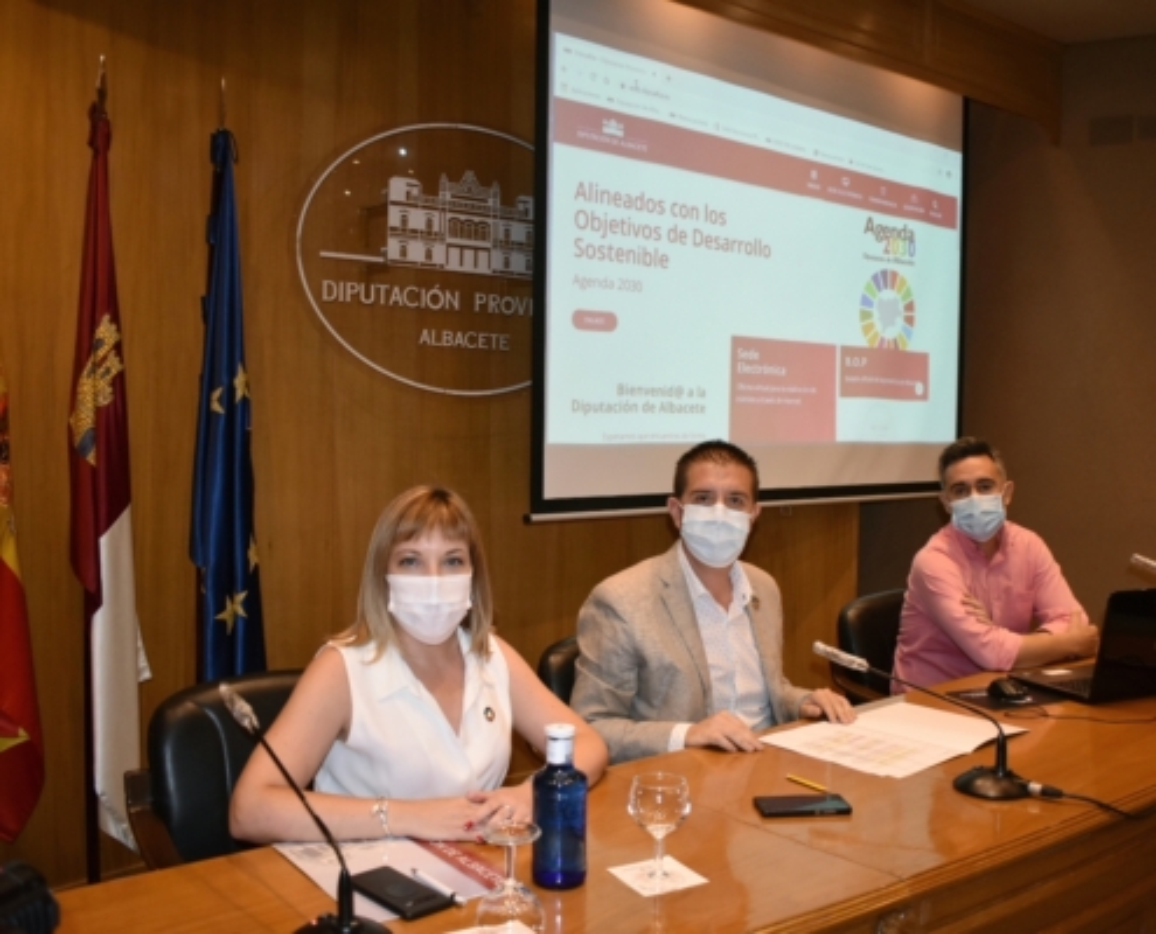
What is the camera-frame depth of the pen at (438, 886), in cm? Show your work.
Edge pixels: (410, 869), (465, 902)
Physical span across the line of sight ≈ 8.3 cm
Apparent span = √((465 - 410)² + (902 - 869)²) = 64 px
Focal length ≈ 1200 px
Depth = focal length × physical span / apparent span = 1200 × 8.3 / 64 = 155.6 cm
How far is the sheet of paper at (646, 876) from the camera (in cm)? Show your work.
Edge pixels: (607, 869), (708, 880)
Physical span across the line of sight ≈ 13.6 cm
Apparent span = √((708 - 607)² + (880 - 869)²) = 102 px
Depth = focal length × physical span / apparent span = 1200 × 13.6 / 102 = 160.0 cm
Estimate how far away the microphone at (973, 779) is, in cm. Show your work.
Edge pixels: (814, 642), (1048, 787)
Physical span across the line of sight ≈ 45.9 cm
Apparent span = √((1048 - 814)² + (787 - 642)²) = 275 px
Depth = focal length × physical span / apparent span = 1200 × 45.9 / 275 = 200.3 cm
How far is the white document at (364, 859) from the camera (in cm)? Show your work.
Edge pixels: (275, 844), (488, 891)
Physical span across the line of sight ≈ 30.1 cm
Apparent span = √((488 - 275)² + (891 - 844)²) = 218 px
Depth = focal length × physical span / apparent span = 1200 × 30.1 / 218 = 165.7 cm
